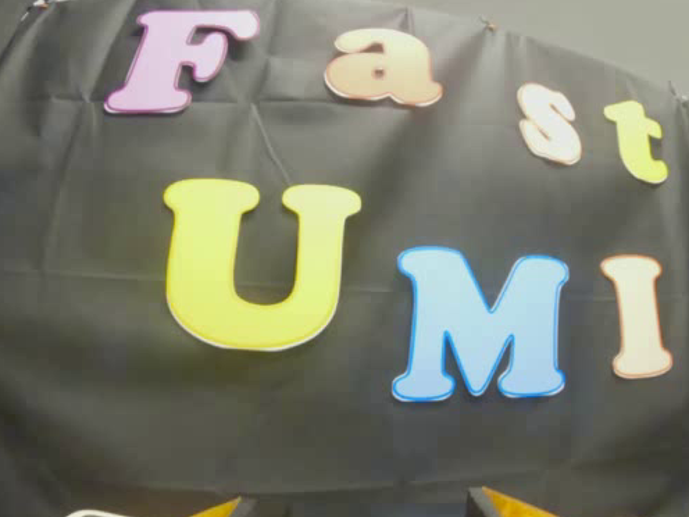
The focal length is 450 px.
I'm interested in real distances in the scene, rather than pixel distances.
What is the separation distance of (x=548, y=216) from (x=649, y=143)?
528 mm

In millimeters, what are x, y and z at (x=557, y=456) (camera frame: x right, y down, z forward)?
(440, 448, 747)

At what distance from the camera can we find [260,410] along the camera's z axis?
68.9 cm

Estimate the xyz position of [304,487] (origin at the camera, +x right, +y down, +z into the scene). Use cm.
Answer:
(-7.0, 44.4, 66.8)

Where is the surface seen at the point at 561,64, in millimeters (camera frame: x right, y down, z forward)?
(583, -620, 1005)

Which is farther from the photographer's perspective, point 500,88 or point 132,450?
point 500,88

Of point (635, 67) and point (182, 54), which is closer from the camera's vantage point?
point (182, 54)

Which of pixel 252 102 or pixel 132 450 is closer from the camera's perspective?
pixel 132 450

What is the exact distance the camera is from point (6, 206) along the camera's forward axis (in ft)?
2.185

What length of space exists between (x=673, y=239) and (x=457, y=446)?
32.91 inches

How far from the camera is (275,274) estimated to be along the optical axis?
755 mm

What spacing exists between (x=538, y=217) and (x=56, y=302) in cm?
95.4

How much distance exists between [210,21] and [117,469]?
3.436ft

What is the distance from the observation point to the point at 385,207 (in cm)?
81.9

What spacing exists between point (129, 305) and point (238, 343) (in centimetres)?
20.3

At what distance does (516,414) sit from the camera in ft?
2.492

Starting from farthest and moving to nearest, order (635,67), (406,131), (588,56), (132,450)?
1. (635,67)
2. (588,56)
3. (406,131)
4. (132,450)

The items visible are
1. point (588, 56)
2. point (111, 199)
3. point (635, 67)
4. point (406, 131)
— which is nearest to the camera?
point (111, 199)

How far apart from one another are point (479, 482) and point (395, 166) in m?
0.714

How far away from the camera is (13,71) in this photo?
0.724m

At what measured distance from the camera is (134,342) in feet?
2.204

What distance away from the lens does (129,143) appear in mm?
753

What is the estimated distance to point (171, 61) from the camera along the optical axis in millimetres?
809
